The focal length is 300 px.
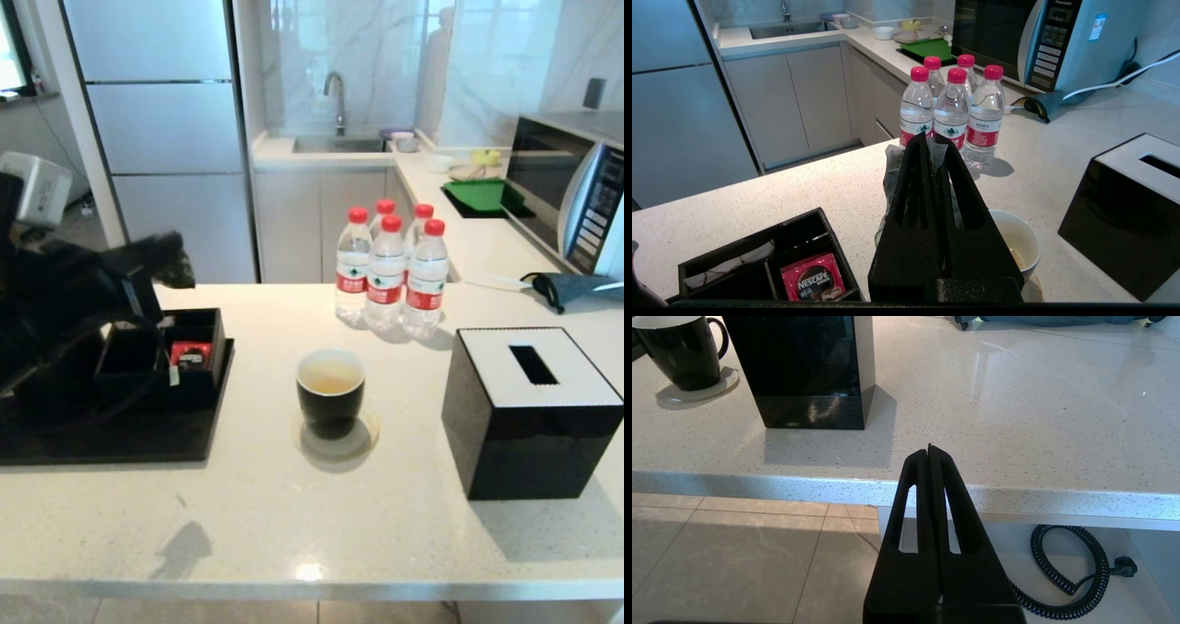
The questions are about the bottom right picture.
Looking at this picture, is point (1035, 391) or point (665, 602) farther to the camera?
point (665, 602)

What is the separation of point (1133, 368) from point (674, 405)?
0.730m

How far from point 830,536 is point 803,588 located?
22.8 centimetres

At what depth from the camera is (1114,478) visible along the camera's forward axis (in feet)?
1.041

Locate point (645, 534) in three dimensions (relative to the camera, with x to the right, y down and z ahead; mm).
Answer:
(-1124, 280, 1262)

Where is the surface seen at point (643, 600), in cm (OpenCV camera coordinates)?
(-97.5, 48.1, 108.9)

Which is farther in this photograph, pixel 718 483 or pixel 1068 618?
pixel 1068 618

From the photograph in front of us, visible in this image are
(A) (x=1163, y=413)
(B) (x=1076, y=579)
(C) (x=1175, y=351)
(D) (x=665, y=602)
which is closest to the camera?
(A) (x=1163, y=413)

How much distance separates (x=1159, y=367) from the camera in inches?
20.22

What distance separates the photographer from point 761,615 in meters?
1.055

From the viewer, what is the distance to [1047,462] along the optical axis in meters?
0.338

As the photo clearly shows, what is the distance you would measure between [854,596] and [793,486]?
2.964 ft

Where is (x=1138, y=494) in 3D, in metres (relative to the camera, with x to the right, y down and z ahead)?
(0.236, 0.025, 0.303)

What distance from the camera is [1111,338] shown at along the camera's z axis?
0.615 meters

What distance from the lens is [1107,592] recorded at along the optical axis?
2.119 feet

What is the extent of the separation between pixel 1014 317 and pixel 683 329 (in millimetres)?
617

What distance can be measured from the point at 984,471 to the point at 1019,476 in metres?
0.036

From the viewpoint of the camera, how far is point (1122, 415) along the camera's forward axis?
1.332 ft

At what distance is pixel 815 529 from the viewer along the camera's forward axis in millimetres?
1288

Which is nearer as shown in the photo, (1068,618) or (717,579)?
(1068,618)

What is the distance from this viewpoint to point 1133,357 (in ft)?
1.777

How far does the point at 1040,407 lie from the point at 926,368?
7.76 inches

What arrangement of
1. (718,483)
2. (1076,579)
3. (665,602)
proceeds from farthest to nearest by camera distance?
1. (665,602)
2. (1076,579)
3. (718,483)
